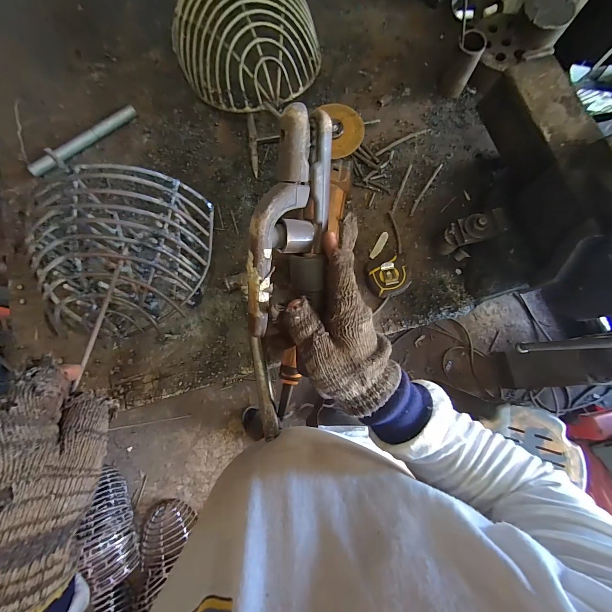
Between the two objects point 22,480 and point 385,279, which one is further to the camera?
point 385,279

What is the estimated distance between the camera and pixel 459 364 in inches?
51.25

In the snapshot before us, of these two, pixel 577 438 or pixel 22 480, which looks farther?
pixel 577 438

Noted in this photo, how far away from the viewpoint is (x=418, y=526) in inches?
8.77

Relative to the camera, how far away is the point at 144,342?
1.454ft

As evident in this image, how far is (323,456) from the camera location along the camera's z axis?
12.97 inches

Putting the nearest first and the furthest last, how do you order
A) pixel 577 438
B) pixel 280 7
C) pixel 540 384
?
1. pixel 280 7
2. pixel 577 438
3. pixel 540 384

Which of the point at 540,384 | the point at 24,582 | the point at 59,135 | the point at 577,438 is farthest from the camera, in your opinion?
the point at 540,384

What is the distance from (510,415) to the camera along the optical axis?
2.790ft

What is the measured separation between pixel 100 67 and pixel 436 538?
829 mm

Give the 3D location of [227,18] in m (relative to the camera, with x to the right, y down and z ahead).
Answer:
(-0.114, -0.421, 0.439)

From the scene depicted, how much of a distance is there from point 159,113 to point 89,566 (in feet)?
4.722

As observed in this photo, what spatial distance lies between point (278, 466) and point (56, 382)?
219mm

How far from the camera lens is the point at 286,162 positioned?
22.9cm

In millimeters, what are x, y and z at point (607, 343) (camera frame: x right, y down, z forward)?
(377, 46, 376)

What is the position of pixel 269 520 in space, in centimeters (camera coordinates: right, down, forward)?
(-3.2, 18.7, 26.2)

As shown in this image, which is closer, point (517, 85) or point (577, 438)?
point (517, 85)

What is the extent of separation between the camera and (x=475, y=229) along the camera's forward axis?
40.1 centimetres

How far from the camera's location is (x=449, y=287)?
17.77 inches

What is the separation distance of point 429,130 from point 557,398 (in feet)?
4.286

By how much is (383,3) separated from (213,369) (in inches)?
28.48

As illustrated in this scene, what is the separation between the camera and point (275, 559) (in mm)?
229

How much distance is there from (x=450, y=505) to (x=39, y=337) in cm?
55.9
